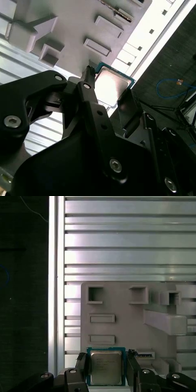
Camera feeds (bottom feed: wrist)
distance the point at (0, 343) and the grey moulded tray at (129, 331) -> 46.4 inches.
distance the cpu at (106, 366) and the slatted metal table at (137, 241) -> 12.3 inches.
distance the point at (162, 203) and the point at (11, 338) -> 49.6 inches.
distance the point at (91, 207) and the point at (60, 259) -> 5.6 inches.
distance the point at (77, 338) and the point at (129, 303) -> 5.6 inches.
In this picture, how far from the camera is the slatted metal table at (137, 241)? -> 15.0 inches.
